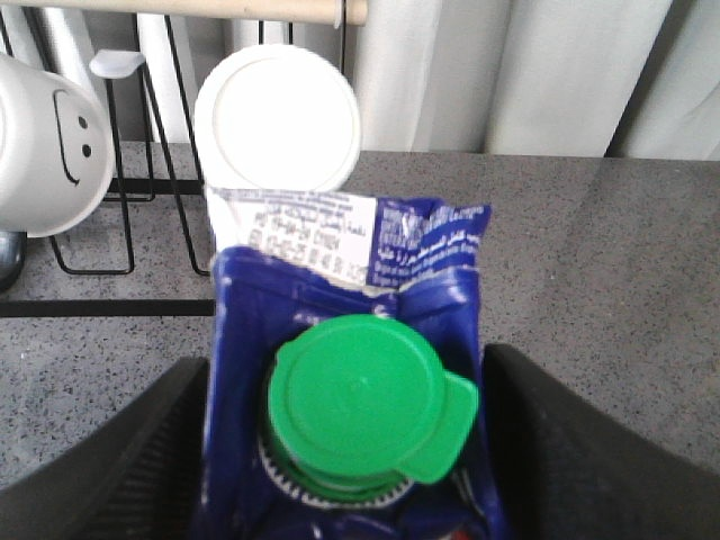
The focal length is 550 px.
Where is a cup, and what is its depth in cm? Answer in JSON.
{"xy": [56, 137], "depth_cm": 24.7}
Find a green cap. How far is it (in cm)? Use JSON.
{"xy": [366, 407], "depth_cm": 8.6}
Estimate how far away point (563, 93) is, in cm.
49.9
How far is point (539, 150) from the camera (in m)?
0.535
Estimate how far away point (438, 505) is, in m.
0.092
